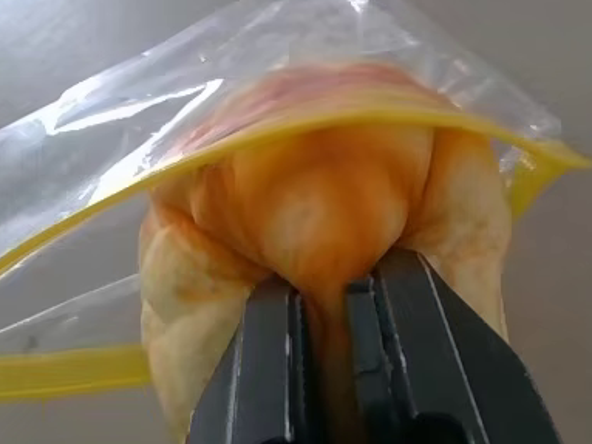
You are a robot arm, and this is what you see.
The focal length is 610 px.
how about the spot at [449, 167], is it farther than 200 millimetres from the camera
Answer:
No.
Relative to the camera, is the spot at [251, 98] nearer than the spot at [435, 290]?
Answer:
No.
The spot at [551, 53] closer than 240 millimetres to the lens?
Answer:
Yes.
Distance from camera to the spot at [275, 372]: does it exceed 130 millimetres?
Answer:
No.
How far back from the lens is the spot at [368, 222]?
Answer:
Roughly 86 millimetres.
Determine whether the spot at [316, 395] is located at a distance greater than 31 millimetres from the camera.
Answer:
Yes.
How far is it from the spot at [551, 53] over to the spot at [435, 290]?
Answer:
Roughly 126 millimetres.
